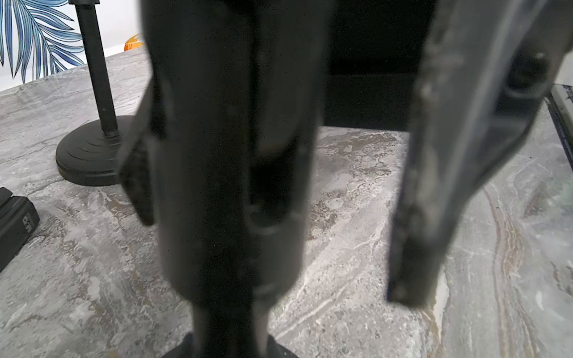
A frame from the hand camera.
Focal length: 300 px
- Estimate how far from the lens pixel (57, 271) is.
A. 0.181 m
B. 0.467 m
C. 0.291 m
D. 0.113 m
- A. 0.181 m
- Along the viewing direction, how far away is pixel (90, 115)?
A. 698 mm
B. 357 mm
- B. 357 mm
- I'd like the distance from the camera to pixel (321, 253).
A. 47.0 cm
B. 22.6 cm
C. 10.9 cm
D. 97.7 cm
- B. 22.6 cm
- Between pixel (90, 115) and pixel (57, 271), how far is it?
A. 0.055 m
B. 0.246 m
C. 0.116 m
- B. 0.246 m
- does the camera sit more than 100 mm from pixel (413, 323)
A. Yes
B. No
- A. Yes
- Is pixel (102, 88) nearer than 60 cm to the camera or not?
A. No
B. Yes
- B. Yes
